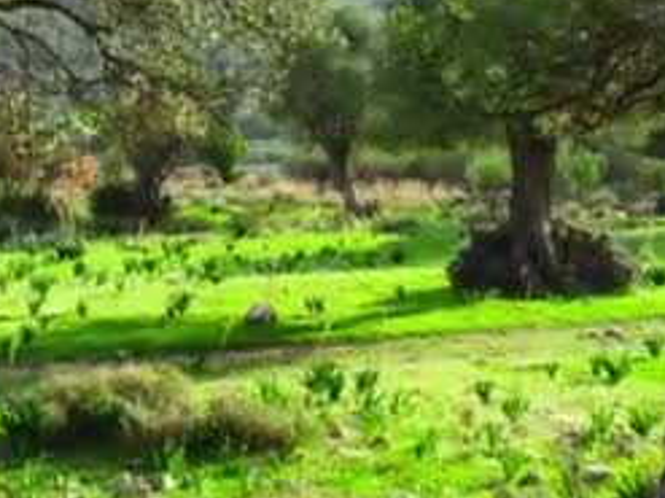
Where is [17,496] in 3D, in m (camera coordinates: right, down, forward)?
(-2.85, 2.24, 12.68)

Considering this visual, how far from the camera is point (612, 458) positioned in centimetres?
1385

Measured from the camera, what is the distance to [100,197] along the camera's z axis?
53571mm

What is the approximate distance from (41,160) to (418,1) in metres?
24.8

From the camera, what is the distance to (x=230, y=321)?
23.1m

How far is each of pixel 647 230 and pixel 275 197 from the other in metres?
22.1

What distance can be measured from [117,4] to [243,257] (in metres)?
20.6

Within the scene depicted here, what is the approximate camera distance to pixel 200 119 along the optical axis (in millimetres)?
14537

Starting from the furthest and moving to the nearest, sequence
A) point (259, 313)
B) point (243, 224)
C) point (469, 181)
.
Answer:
point (469, 181) → point (243, 224) → point (259, 313)

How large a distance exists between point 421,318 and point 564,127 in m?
8.38

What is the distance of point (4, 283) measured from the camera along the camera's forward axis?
28894 millimetres

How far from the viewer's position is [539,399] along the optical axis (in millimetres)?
16715

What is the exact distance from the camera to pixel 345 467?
44.7 ft

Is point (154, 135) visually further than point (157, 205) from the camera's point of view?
No

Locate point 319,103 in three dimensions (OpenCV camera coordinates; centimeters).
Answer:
(-54, -578, 5605)

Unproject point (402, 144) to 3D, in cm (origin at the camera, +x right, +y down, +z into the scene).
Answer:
(168, -253, 3408)

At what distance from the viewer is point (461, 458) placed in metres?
13.9

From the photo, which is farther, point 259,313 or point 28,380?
point 259,313

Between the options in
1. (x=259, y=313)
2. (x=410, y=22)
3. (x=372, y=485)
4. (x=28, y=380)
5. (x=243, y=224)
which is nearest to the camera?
(x=372, y=485)

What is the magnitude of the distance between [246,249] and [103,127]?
883 inches

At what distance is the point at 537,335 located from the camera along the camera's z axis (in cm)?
2268

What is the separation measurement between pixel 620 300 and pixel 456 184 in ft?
155

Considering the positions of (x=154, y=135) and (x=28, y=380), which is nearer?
(x=154, y=135)
